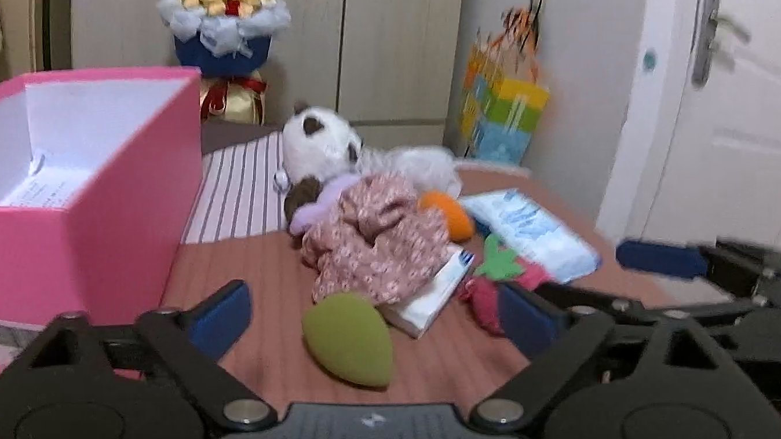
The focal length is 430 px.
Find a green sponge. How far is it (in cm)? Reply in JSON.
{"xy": [349, 340], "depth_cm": 20.2}
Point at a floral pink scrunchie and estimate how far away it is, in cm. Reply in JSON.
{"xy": [378, 233], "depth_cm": 26.6}
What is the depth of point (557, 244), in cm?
32.8
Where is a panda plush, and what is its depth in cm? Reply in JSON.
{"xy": [323, 149], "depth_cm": 37.4}
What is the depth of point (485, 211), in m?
0.367
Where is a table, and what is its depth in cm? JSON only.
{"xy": [262, 268], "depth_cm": 29.2}
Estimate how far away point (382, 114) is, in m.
1.215
